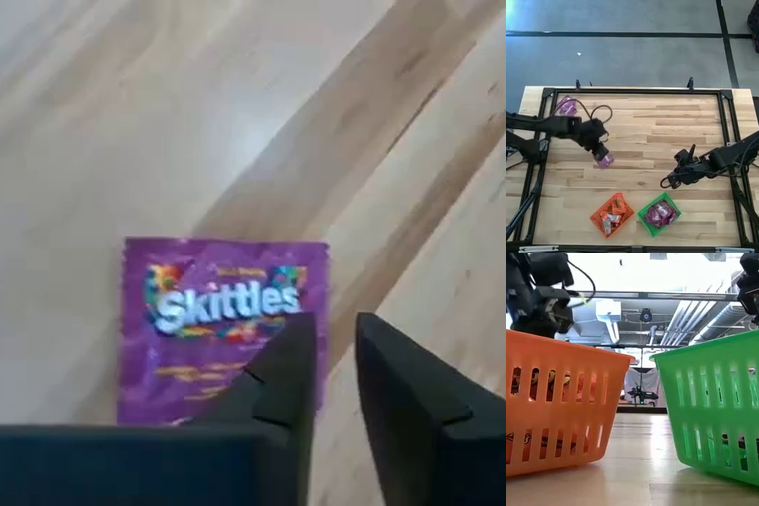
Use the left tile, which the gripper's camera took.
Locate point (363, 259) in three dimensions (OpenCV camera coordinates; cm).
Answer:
(5.1, 0.3, 20.4)

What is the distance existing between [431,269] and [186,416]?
0.131m

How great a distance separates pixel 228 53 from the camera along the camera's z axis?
183 millimetres

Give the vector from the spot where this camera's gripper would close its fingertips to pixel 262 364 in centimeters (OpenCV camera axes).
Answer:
(-2.0, -0.1, -3.1)

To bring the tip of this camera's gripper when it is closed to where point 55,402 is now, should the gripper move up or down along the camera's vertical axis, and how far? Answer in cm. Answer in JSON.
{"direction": "down", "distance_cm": 3.4}

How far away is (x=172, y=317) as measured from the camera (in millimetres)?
177

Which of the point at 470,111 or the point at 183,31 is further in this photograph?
the point at 470,111

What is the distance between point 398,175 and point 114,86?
12.6 centimetres

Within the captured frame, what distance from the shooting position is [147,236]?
176 millimetres

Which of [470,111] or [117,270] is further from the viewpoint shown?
[470,111]

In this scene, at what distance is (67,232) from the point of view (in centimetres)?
16.8

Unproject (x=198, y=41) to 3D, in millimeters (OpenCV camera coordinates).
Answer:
(-21, -82, 180)

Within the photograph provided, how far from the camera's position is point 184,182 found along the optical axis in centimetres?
18.0

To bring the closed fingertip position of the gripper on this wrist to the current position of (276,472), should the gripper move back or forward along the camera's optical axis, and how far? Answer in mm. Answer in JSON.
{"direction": "back", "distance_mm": 66}

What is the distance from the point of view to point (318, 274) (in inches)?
7.75

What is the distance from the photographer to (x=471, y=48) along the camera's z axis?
8.63 inches

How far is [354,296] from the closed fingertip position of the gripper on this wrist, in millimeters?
99

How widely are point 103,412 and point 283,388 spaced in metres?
0.128

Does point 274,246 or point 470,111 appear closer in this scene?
point 274,246

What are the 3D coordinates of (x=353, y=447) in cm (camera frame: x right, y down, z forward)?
(4.7, 9.0, 20.6)

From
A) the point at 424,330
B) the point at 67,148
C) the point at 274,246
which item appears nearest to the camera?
the point at 67,148

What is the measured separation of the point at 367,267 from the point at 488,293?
7.6cm

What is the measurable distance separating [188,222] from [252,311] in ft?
0.143

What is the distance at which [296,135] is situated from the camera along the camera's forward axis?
0.193 m

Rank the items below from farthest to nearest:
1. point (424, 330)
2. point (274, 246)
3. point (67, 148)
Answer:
point (424, 330), point (274, 246), point (67, 148)

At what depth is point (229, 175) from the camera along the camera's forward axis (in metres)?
0.185

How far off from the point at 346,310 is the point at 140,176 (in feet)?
0.341
